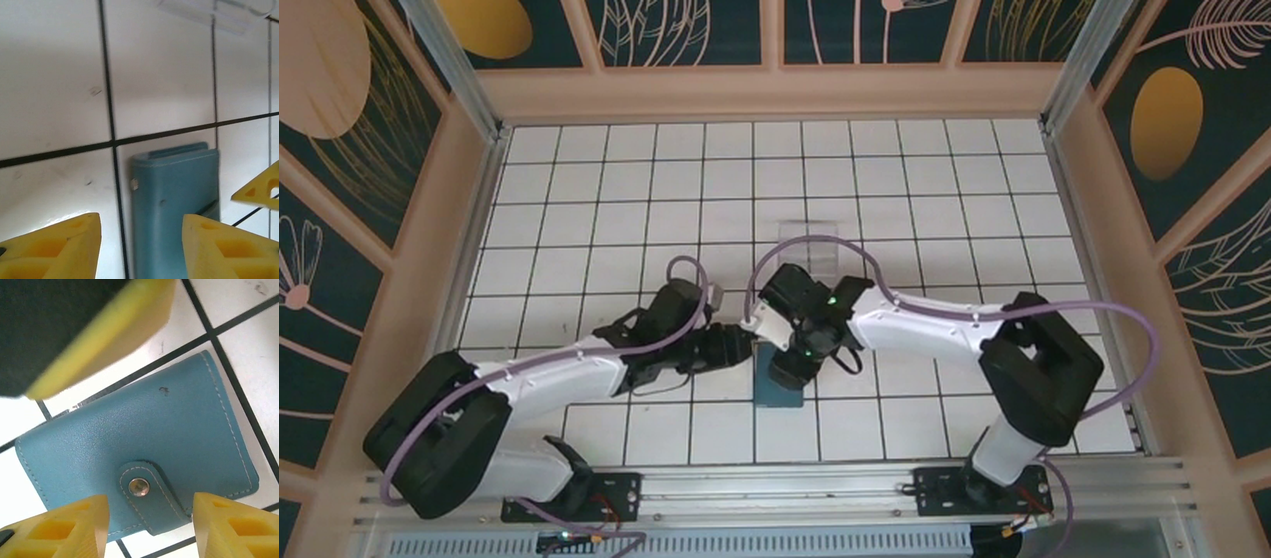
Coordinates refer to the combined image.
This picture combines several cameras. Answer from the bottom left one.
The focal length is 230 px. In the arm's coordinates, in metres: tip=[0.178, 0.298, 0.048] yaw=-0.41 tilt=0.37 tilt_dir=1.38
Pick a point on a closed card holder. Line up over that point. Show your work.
Closed card holder: pixel (133, 436)
Going straight down, the gripper lands at: (152, 489)
Offset right in the image ≈ -0.008 m
Offset up in the image ≈ 0.026 m
Image right, in the arm's axes = (cos(yaw), sin(yaw)) = (cos(-0.41), sin(-0.41)) = (0.917, -0.399)
Image up, in the arm's axes = (-sin(yaw), cos(yaw)) = (0.399, 0.917)
Move = offset right · image right + offset up · image up = -0.008 · (0.917, -0.399) + 0.026 · (0.399, 0.917) = (0.003, 0.027) m
Target = tip + move = (0.178, 0.298) + (0.003, 0.027) = (0.181, 0.325) m
Length of the move = √(0.003² + 0.027²) = 0.027 m
Already lined up (within 0.02 m)? 0.027 ≥ 0.02, so no
